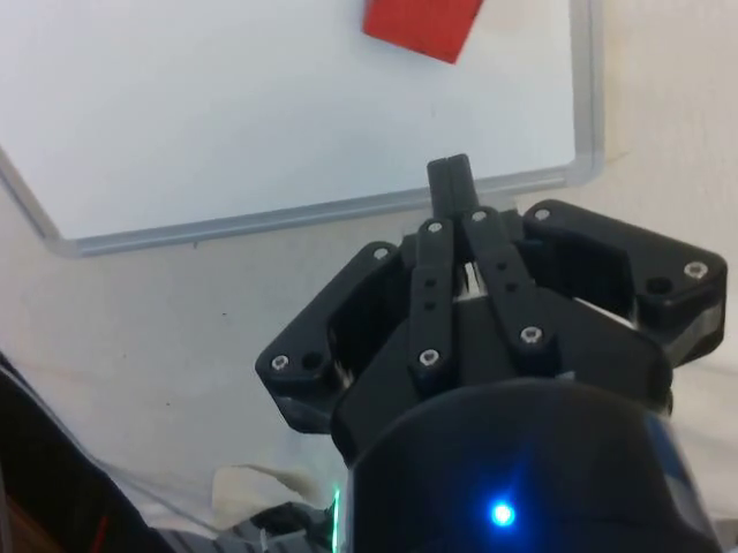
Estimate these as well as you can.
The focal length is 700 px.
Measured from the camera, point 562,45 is 392 mm away.
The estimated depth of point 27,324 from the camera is 597 mm.
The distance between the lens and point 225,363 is 617 mm.
